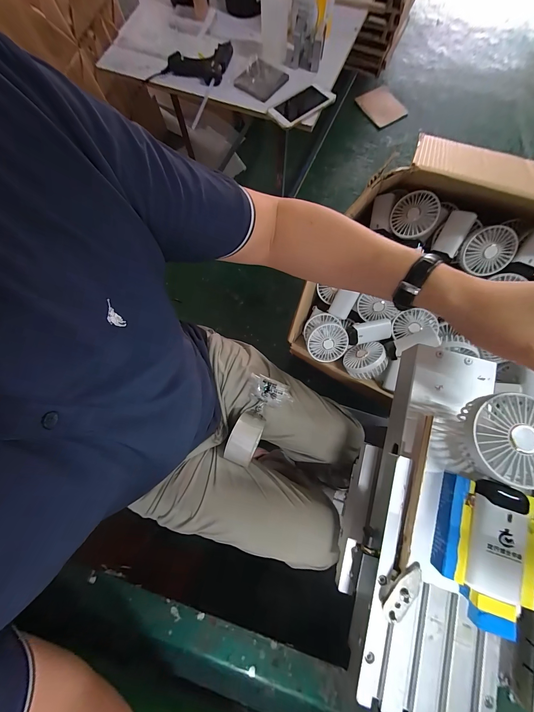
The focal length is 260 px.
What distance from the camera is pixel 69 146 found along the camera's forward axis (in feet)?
0.516

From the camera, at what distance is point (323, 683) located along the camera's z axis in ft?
1.430

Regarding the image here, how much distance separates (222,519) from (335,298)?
50.5 centimetres

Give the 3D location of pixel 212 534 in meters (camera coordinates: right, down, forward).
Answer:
(-0.095, 0.313, 0.464)

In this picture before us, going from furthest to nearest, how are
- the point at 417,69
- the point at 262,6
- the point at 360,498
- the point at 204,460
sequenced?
the point at 417,69 → the point at 262,6 → the point at 204,460 → the point at 360,498

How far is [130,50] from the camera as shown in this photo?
68.6cm

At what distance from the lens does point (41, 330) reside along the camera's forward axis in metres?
0.168

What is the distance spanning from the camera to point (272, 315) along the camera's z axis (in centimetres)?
136.0

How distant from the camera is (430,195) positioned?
51.6 cm

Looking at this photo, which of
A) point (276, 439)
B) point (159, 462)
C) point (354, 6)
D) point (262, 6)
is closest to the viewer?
point (159, 462)

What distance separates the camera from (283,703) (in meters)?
0.426

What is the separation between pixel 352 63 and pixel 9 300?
6.617 feet

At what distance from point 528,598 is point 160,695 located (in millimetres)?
531

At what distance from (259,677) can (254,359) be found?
54.4 centimetres

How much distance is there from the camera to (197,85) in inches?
25.26

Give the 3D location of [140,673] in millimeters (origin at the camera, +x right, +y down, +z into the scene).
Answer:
(-203, 511, 425)

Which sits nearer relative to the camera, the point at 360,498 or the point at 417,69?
the point at 360,498

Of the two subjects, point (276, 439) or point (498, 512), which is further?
point (276, 439)

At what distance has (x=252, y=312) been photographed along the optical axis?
1.360m

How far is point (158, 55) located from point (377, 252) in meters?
0.849

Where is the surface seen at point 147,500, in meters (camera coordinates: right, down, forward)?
(-0.221, 0.269, 0.491)

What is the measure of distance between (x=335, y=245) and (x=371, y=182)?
0.843ft

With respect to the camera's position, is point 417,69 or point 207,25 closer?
point 207,25
